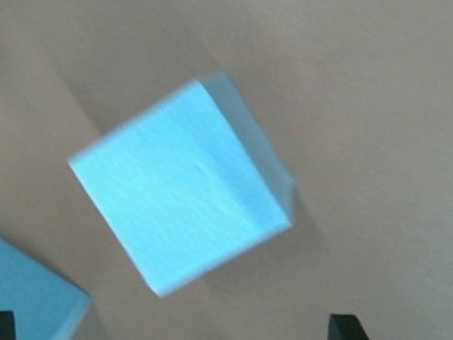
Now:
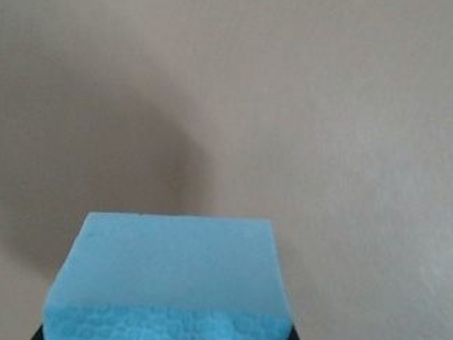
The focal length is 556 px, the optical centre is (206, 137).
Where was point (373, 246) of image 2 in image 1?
out of view
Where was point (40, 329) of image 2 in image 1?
on the gripper
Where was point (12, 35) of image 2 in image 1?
out of view
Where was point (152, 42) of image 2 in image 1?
out of view
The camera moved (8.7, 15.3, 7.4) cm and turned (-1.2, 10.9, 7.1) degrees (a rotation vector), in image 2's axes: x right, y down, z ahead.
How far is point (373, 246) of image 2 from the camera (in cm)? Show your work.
In image 1: out of view, so can't triangulate
Depth by eye ~ 23.2 cm
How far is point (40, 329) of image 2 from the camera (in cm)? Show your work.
In image 1: it moves with the camera, so can't triangulate
Depth by eye ~ 13.7 cm
